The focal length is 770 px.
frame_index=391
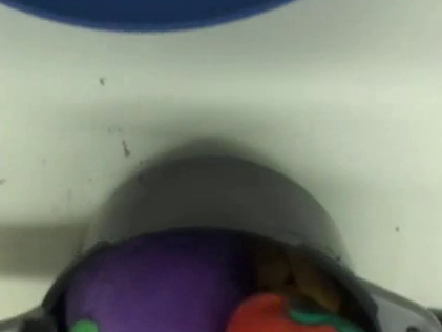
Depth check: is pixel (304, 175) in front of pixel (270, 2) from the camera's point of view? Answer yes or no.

no

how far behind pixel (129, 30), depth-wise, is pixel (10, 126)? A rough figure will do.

approx. 5 cm

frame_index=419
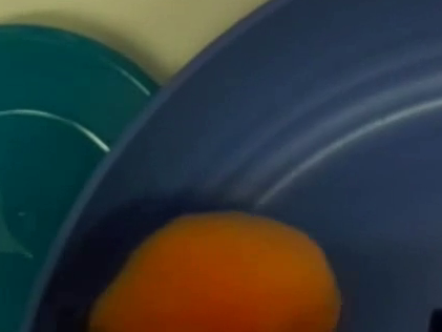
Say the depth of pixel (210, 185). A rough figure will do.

approx. 18 cm

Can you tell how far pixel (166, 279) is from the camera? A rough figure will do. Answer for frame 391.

approx. 23 cm

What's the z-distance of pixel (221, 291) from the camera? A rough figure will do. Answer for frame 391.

approx. 24 cm

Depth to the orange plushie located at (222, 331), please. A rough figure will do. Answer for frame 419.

approx. 15 cm

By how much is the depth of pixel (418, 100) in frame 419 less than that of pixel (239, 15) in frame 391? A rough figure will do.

6 cm

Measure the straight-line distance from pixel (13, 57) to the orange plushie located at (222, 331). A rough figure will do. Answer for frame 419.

approx. 9 cm

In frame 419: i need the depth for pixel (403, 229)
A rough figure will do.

approx. 20 cm

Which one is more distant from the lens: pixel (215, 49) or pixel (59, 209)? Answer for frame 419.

pixel (59, 209)

